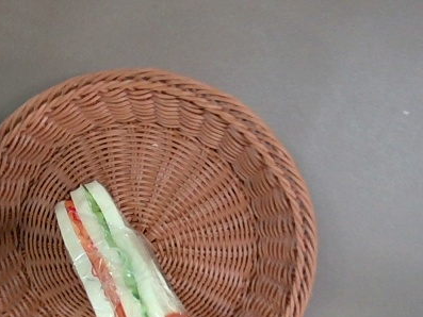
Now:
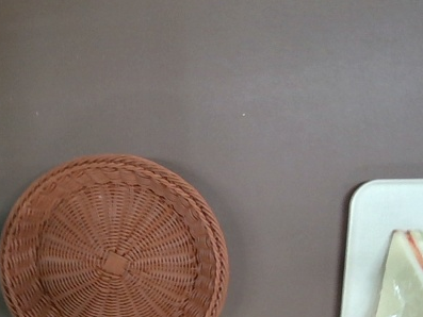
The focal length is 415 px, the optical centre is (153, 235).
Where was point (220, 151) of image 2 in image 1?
[348, 151]
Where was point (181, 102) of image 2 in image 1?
[328, 57]
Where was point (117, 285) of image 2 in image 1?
hidden
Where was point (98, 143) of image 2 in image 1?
[183, 65]
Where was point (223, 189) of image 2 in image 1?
[326, 206]
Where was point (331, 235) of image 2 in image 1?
out of view
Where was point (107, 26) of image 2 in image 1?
out of view
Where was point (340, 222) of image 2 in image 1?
out of view
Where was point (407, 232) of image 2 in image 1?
out of view
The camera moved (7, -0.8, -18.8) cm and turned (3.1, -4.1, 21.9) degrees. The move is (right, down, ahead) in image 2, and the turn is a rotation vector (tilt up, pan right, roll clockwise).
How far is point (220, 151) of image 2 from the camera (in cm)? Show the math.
In image 1: (348, 151)
Lens distortion: small
With the camera's turn undone = (348, 151) rotated by (-3.1, 4.1, -21.9) degrees = (339, 98)
Shift in x = 339 − 220 = 119 px
Pixels from centre = 339 − 153 = 186 px
Depth = (focal length × move right − pixels from centre × move ahead) / shift = (415 × 7 − 186 × (-18.8)) / 119 = (2905 − (-3496.8)) / 119 = 6401.8 / 119 = 53.8 cm
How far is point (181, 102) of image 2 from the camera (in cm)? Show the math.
In image 1: (328, 57)
Lens distortion: small
With the camera's turn undone = (328, 57) rotated by (-3.1, 4.1, -21.9) degrees = (282, 21)
Shift in x = 282 − 181 = 101 px
Pixels from centre = 282 − 153 = 129 px
Depth = (focal length × move right − pixels from centre × move ahead) / shift = (415 × 7 − 129 × (-18.8)) / 101 = (2905 − (-2425.2)) / 101 = 5330.2 / 101 = 52.8 cm
